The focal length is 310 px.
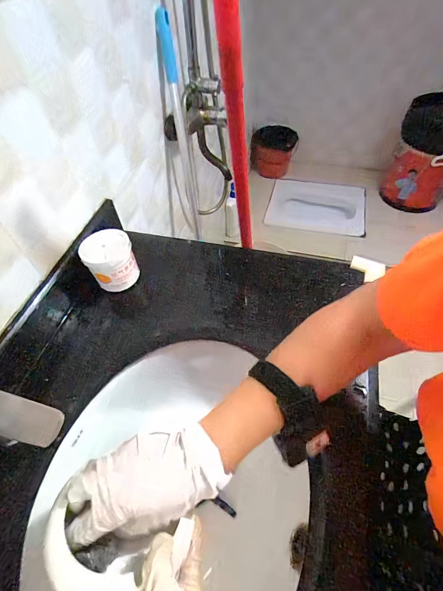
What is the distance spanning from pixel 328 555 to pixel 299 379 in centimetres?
18.7

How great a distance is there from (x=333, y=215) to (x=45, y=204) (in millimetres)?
1692

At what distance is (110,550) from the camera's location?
27.4cm

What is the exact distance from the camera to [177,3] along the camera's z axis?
0.660 metres

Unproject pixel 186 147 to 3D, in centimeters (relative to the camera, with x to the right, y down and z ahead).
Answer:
(-9.3, -39.4, 82.9)

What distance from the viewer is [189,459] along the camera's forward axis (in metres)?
0.275

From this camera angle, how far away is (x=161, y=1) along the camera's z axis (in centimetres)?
63.7

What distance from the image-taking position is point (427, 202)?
1.632 m

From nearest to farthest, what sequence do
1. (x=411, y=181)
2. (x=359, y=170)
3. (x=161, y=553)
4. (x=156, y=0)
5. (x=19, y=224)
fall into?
(x=161, y=553)
(x=19, y=224)
(x=156, y=0)
(x=411, y=181)
(x=359, y=170)

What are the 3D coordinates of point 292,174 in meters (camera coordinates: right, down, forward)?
(0.443, -0.759, 1.952)

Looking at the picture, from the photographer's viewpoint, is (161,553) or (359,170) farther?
(359,170)

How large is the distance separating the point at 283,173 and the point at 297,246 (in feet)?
1.799

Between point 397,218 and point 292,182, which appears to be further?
point 292,182

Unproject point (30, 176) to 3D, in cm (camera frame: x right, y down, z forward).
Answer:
(-26.5, -16.4, 43.2)

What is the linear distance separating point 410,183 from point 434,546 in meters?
1.613

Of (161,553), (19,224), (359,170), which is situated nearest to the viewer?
(161,553)

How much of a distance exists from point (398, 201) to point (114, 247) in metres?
1.638

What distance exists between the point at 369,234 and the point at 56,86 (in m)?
1.468

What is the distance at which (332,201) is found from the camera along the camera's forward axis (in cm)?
181.9

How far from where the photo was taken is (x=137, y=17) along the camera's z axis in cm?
58.2

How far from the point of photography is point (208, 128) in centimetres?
84.0

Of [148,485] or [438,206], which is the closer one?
[148,485]

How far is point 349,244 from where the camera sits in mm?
1573
